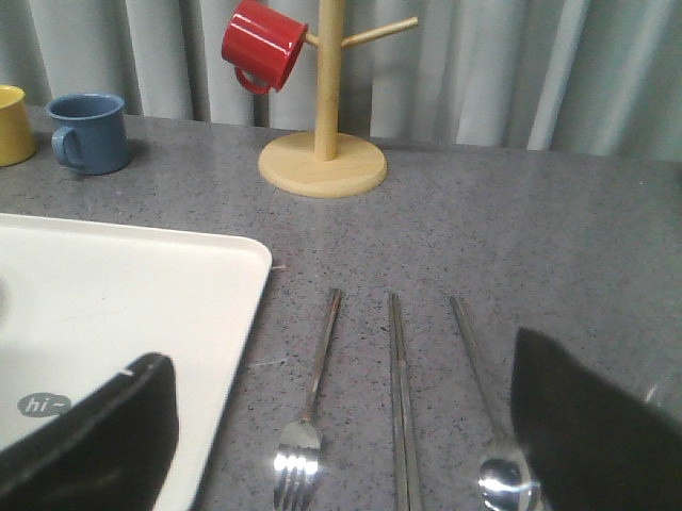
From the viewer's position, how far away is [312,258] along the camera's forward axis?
1.529 ft

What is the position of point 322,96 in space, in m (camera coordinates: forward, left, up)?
(0.563, 0.016, 0.157)

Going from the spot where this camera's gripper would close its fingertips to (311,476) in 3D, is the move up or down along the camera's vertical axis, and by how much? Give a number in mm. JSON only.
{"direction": "down", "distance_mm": 99}

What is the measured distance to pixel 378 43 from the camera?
63.3 centimetres

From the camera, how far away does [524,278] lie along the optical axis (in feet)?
1.504

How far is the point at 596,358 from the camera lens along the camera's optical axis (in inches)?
15.17

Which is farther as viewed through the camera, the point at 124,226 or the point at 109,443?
the point at 124,226

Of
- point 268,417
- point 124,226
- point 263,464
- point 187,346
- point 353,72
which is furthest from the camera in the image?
point 353,72

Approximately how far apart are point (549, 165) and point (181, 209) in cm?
43.5

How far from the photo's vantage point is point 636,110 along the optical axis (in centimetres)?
65.3

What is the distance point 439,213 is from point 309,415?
0.916 ft

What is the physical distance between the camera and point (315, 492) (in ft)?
0.959

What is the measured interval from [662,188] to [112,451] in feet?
2.196

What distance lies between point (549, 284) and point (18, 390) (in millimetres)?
406

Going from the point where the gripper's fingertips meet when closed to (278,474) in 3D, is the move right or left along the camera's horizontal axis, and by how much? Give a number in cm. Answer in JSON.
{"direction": "left", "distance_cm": 3.6}

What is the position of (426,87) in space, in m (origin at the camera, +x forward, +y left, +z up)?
(0.666, -0.113, 0.197)

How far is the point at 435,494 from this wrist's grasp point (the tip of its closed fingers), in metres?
0.215

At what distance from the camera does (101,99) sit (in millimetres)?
576

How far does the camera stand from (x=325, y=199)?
0.550 meters

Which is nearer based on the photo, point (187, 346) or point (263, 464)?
point (263, 464)

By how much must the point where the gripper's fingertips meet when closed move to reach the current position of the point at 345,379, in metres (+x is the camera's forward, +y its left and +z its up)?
(0.241, -0.002, -0.061)

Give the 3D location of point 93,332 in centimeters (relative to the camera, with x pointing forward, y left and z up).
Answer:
(37.9, 17.5, -6.4)

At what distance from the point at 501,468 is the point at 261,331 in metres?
0.184

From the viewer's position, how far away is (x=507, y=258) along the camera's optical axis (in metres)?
0.481

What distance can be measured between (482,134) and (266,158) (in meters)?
0.281

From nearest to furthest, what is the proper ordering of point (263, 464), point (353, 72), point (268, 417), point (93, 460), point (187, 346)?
point (93, 460)
point (263, 464)
point (268, 417)
point (187, 346)
point (353, 72)

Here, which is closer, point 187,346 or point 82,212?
point 187,346
